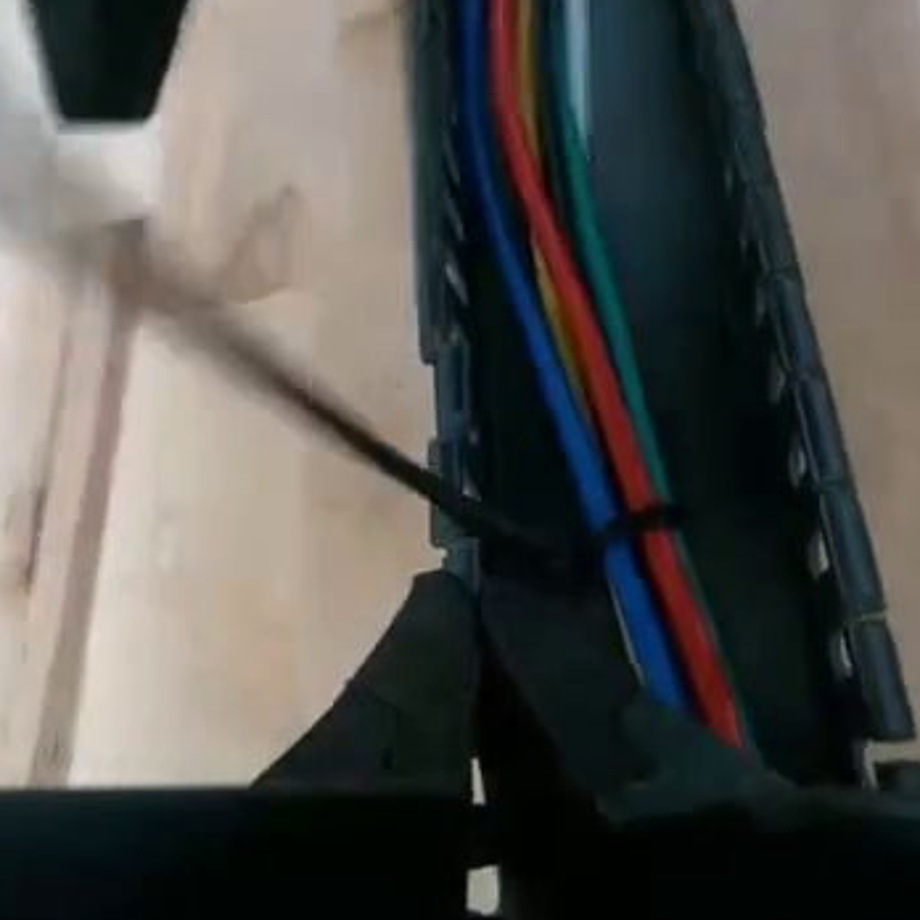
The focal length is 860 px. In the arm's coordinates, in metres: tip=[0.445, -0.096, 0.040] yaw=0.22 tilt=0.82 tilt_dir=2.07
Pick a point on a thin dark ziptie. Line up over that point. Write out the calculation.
Thin dark ziptie: at (612, 527)
Spot straight below the gripper: (535, 681)
Gap right in the image ≈ 0.017 m
Gap up in the image ≈ 0.017 m
Image right, in the arm's axes = (cos(yaw), sin(yaw)) = (cos(0.22), sin(0.22)) = (0.976, 0.218)
Image up, in the arm's axes = (-sin(yaw), cos(yaw)) = (-0.218, 0.976)
Move = gap right × image right + gap up × image up = 0.017 × (0.976, 0.218) + 0.017 × (-0.218, 0.976) = (0.013, 0.020) m
New position = tip + move = (0.445, -0.096) + (0.013, 0.020) = (0.458, -0.076) m
Distance to move = √(0.013² + 0.020²) = 0.024 m
Lined up before moving (within 0.02 m)? 0.024 ≥ 0.02, so no
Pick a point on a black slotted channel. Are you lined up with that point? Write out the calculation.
Black slotted channel: at (781, 384)
Spot straight below the gripper: (535, 681)
Gap right in the image ≈ 0.045 m
Gap up in the image ≈ 0.040 m
Image right, in the arm's axes = (cos(yaw), sin(yaw)) = (cos(0.22), sin(0.22)) = (0.976, 0.218)
Image up, in the arm's axes = (-sin(yaw), cos(yaw)) = (-0.218, 0.976)
Move = gap right × image right + gap up × image up = 0.045 × (0.976, 0.218) + 0.040 × (-0.218, 0.976) = (0.035, 0.049) m
New position = tip + move = (0.445, -0.096) + (0.035, 0.049) = (0.480, -0.047) m
Distance to move = √(0.035² + 0.049²) = 0.060 m
Lined up (within 0.02 m)? 0.060 ≥ 0.02, so no
